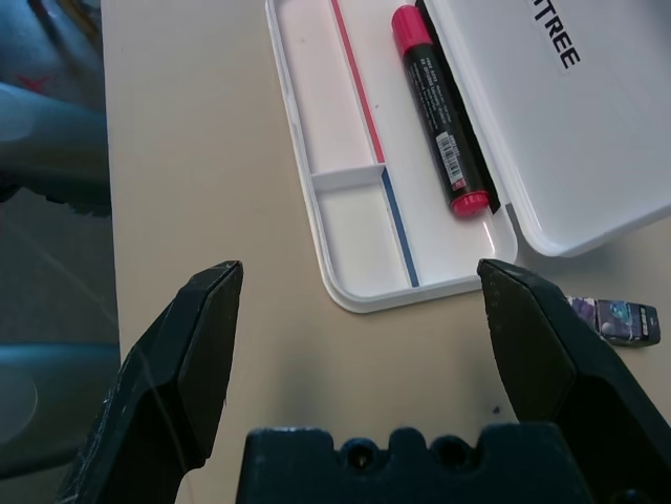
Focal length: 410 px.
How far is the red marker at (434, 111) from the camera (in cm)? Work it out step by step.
Physical size ≈ 1.5 cm
Endpoints: (422, 116), (452, 105)
Size in the image = √((452 - 422)² + (116 - 105)²) = 32 px
Depth = focal length · physical size / size in the image = 410 · 1.5 / 32 = 19.2 cm
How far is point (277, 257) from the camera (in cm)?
19.2
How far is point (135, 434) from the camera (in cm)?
6.9
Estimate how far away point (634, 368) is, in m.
0.180
